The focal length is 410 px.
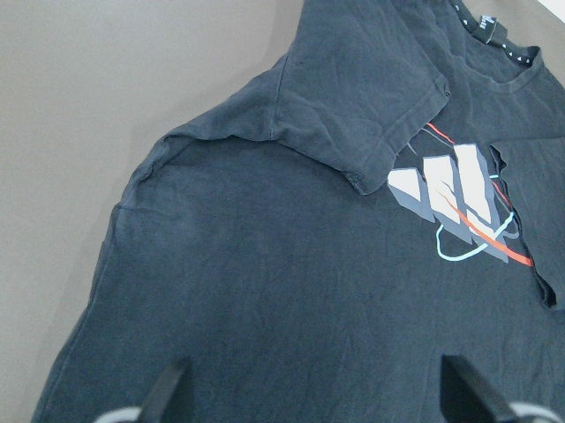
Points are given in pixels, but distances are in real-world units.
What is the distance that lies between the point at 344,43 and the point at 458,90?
0.484ft

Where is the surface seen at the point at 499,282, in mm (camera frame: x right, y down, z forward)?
(216, 69, 410)

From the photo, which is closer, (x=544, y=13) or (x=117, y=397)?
(x=117, y=397)

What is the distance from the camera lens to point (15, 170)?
0.246 metres

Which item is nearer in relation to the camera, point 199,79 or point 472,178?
point 199,79

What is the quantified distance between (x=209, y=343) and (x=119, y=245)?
3.42 inches

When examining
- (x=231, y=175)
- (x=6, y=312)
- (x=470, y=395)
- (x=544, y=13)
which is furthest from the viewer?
(x=544, y=13)

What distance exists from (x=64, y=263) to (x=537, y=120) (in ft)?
1.706

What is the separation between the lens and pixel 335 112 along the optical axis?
34.9 centimetres

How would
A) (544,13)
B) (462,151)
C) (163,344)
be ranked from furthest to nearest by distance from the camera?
(544,13) → (462,151) → (163,344)

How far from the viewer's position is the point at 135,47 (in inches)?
11.66

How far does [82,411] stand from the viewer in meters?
0.233

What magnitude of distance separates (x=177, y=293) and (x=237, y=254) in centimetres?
5.1

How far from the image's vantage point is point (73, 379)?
0.233 meters

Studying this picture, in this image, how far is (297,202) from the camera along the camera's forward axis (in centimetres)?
32.7

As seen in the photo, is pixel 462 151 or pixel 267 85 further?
pixel 462 151

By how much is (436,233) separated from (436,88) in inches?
5.90

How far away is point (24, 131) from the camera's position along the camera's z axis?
0.253 m

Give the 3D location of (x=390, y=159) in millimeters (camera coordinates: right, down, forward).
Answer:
(96, -49, 366)

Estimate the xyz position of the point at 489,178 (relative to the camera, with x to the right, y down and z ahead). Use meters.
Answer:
(0.221, -0.038, 0.438)

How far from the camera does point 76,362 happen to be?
0.235 metres

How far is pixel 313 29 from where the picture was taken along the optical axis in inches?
14.14

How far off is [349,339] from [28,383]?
0.214 m
